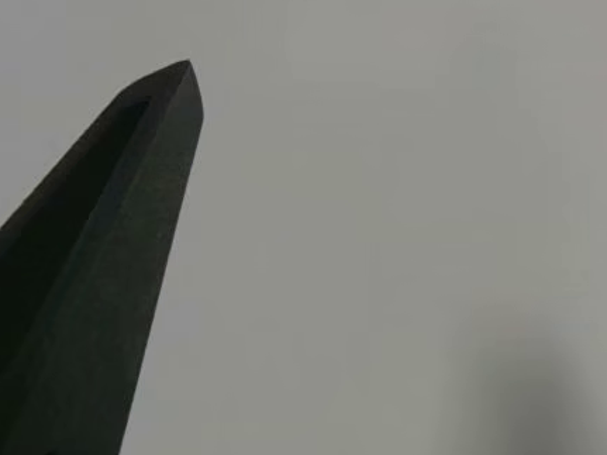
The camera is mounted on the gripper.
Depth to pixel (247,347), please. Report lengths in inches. about 9.0 in
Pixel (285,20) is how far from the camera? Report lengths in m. about 0.315 m
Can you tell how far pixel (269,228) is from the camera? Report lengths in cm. about 25.2 cm
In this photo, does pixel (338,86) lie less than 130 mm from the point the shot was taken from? no
